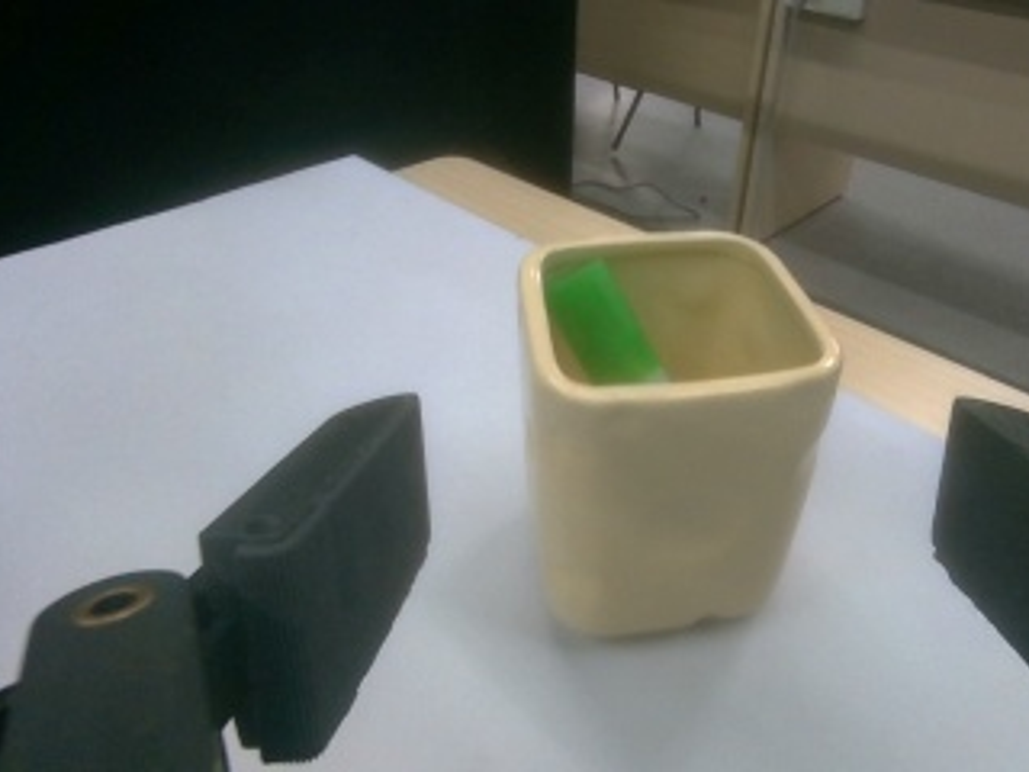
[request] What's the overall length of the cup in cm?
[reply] 13.1
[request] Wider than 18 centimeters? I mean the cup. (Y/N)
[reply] N
